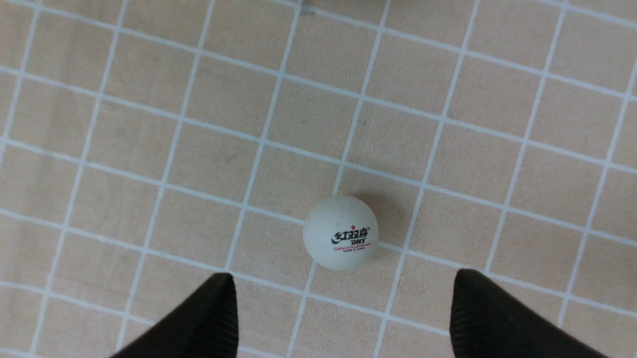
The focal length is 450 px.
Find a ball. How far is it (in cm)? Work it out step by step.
Pixel: (341, 224)
Opposite edges: (313, 207), (368, 258)
Size in pixels = √((368 - 313)² + (258 - 207)²) = 75 px
Real size ≈ 3.8 cm
Depth = focal length · real size / size in pixels = 450 · 3.8 / 75 = 22.8 cm
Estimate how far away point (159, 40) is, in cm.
25.4
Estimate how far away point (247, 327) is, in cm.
25.9
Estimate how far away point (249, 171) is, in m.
0.26
